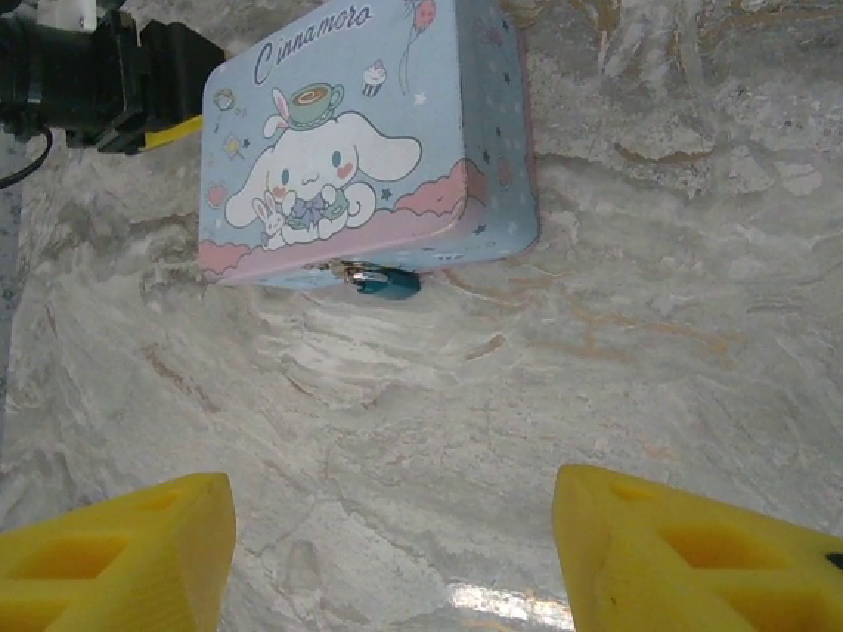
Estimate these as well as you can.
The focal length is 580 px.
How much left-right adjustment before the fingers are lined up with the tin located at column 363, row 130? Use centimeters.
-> Left by 1.2 cm.
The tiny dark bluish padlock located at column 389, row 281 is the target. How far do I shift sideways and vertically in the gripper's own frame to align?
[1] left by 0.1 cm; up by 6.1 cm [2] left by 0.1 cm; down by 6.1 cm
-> [2]
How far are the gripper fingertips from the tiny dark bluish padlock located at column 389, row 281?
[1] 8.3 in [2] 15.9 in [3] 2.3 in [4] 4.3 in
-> [1]
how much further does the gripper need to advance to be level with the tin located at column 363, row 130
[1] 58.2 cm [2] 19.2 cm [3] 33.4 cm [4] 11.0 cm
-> [2]
